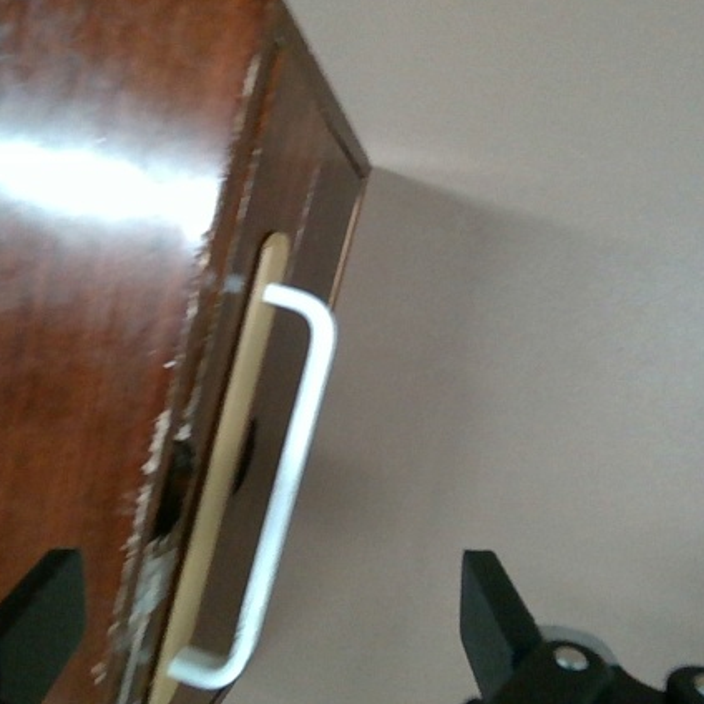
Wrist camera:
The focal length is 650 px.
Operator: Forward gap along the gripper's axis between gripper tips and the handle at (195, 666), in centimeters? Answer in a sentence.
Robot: Along the gripper's pointing direction, the handle at (195, 666) lies ahead of the fingertips by 8.8 cm.
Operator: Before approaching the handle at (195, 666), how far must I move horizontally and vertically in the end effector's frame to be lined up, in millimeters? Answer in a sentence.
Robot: To line the gripper up with the handle at (195, 666) in its own frame, it should move 37 mm left and 78 mm down.
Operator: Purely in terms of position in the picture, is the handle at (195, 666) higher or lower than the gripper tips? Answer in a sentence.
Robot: The handle at (195, 666) is lower in the picture.
